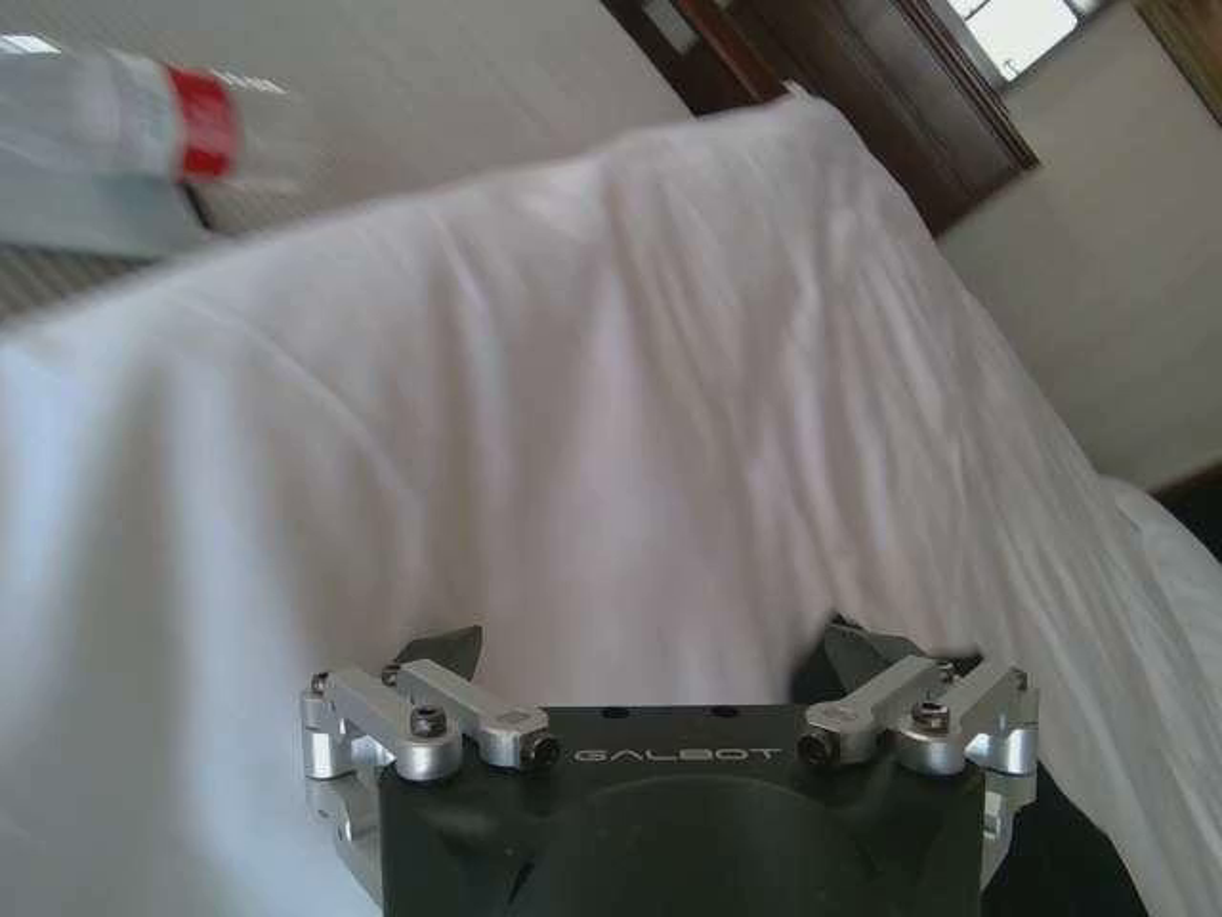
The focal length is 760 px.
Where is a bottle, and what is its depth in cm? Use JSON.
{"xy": [104, 113], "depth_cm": 38.4}
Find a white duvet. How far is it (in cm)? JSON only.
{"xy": [638, 405], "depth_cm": 33.2}
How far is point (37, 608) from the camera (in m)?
0.143
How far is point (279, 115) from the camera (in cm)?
46.2
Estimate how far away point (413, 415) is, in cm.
23.0
